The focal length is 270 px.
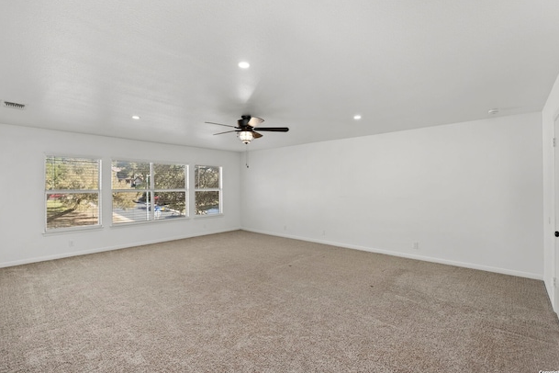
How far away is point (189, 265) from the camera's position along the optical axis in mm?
4853

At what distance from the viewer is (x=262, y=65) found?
2503mm

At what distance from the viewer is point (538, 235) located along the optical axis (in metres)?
3.98

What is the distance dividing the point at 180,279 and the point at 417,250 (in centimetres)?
428

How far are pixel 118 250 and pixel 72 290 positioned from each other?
7.91 ft

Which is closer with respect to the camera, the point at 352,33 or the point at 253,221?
the point at 352,33

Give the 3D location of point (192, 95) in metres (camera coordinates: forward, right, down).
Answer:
(3.31, -1.06, -1.11)

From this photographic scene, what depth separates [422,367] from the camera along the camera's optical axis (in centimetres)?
209

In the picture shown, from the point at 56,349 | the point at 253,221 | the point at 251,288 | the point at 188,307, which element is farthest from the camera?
the point at 253,221

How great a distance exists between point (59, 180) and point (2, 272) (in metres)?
1.80

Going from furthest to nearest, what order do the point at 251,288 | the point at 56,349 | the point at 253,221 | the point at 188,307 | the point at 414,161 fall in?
the point at 253,221 > the point at 414,161 > the point at 251,288 > the point at 188,307 > the point at 56,349

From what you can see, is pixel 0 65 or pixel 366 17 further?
pixel 0 65

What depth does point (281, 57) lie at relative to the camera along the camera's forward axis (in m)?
2.34

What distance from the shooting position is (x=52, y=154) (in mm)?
5288

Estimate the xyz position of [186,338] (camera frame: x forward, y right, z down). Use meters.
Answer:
(2.51, -0.85, 1.40)

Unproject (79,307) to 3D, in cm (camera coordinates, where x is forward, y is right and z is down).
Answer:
(317, -231, 140)

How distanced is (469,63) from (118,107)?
4190 millimetres

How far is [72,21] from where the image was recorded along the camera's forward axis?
1851 millimetres

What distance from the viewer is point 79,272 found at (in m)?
4.46

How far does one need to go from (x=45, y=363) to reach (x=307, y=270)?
3.30 m

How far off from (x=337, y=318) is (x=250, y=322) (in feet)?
3.01

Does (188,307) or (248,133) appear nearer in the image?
(188,307)

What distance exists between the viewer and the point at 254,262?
5019mm
